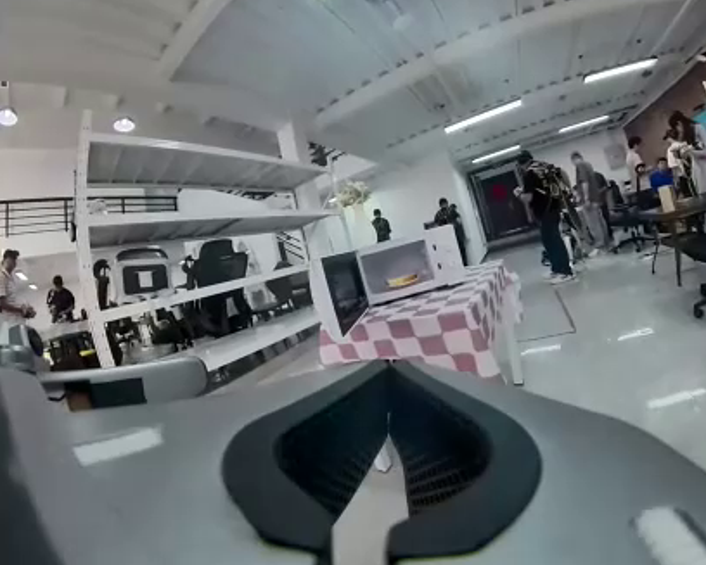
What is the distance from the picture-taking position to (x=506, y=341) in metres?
1.304

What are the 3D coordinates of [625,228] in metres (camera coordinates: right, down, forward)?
(4.066, -0.634, 2.620)

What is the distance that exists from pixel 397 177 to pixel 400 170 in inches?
5.91

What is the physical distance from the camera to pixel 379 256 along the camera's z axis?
1072 mm

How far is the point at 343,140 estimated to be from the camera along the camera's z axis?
3.619 m

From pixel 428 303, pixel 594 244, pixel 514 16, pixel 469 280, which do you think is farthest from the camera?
pixel 594 244

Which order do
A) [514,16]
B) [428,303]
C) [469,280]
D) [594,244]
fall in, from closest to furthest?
[428,303] → [469,280] → [514,16] → [594,244]

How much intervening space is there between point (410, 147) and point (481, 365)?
464.4 cm

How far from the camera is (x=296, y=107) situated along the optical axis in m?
2.741

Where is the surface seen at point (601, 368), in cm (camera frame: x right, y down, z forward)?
(136.7, 56.6, 109.2)

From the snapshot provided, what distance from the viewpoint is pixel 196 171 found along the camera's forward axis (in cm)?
169.1

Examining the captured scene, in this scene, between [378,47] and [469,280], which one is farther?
[378,47]

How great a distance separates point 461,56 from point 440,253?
7.998 ft

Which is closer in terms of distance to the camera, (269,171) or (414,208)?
(269,171)

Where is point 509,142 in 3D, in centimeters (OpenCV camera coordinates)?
(298.8, -265.2, 398.5)

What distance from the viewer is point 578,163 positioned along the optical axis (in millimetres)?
2916

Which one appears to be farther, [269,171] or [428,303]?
[269,171]

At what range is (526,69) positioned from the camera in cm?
232.3

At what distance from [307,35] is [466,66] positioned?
6.493 feet

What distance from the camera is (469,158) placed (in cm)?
432.2

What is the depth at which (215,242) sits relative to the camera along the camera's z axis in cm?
209.5

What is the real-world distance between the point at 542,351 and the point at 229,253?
255.9cm

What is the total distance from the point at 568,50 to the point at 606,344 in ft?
11.838
